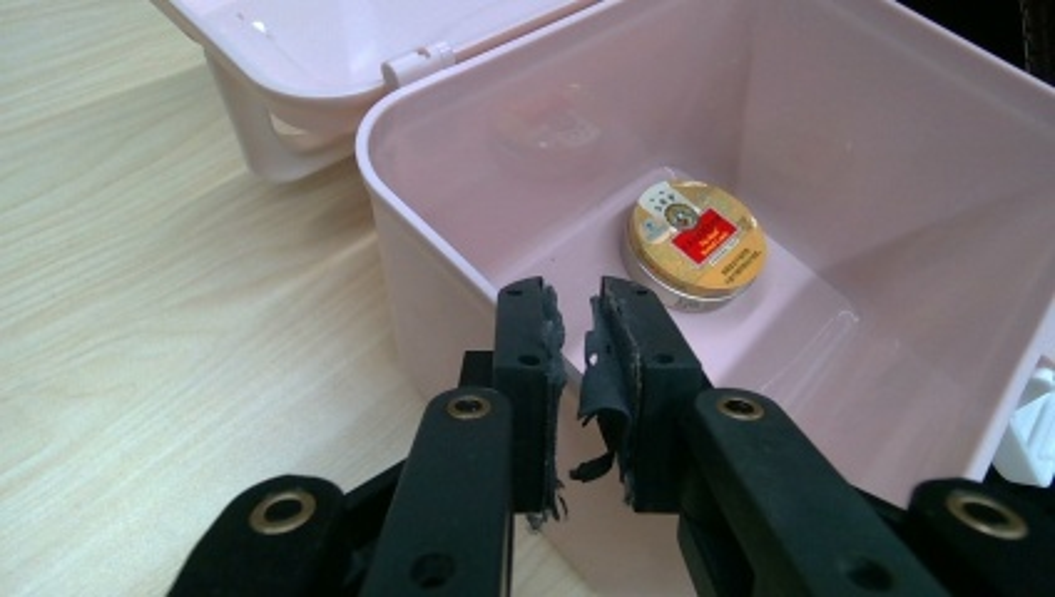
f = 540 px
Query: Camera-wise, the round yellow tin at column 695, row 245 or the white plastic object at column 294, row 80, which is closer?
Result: In this photo, of the round yellow tin at column 695, row 245 and the white plastic object at column 294, row 80, the one closer to the camera is the white plastic object.
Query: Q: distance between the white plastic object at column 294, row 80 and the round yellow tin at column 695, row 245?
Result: The vector from the white plastic object at column 294, row 80 to the round yellow tin at column 695, row 245 has a length of 19.0 centimetres.
